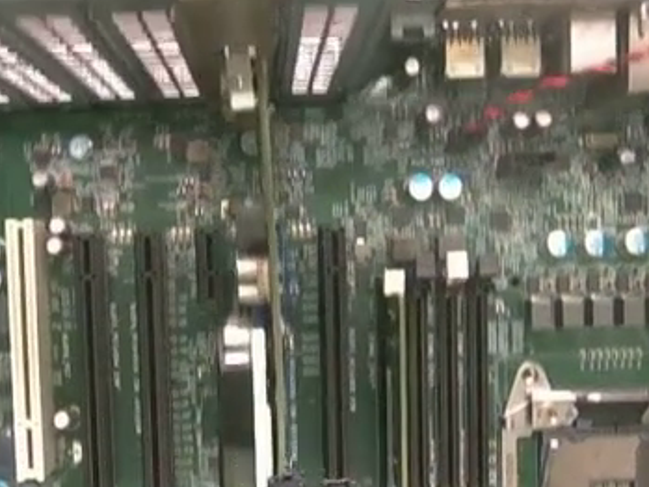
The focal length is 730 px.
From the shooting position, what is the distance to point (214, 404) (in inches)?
9.70

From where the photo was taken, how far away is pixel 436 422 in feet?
0.82

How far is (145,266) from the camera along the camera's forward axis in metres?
0.24

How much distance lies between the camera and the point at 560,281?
255 millimetres

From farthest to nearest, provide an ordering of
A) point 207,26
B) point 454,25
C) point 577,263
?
point 577,263 → point 454,25 → point 207,26

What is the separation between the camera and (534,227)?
0.26 m

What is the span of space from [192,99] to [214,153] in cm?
1.9

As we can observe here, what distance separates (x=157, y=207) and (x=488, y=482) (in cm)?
14.7

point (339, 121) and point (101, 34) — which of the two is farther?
point (339, 121)

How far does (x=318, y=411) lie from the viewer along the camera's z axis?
24.7 cm

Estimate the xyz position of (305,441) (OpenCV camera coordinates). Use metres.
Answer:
(-0.007, 0.068, 0.247)

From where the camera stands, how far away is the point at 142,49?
0.18m

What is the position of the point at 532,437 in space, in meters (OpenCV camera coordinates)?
(0.071, 0.067, 0.253)

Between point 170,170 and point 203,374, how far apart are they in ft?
0.23

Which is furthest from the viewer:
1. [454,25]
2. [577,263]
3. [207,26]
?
[577,263]

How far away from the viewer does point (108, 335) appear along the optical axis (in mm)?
243

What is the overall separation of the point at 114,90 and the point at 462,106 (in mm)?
114

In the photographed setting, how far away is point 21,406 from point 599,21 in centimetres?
21.7

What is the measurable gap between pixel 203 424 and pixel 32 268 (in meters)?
0.08

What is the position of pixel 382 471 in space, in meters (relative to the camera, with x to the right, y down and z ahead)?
(0.019, 0.078, 0.248)

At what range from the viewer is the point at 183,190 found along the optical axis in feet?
0.81

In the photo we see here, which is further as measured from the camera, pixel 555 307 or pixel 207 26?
pixel 555 307

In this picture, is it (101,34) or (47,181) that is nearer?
(101,34)
